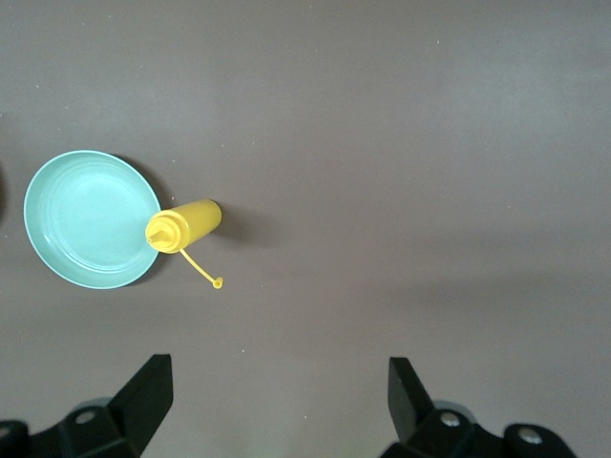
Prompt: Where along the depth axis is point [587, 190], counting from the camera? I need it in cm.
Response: It's 50.6 cm away.

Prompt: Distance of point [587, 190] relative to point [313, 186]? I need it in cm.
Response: Estimated: 37.9 cm.

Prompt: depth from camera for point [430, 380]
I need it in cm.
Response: I'd say 57.2 cm.

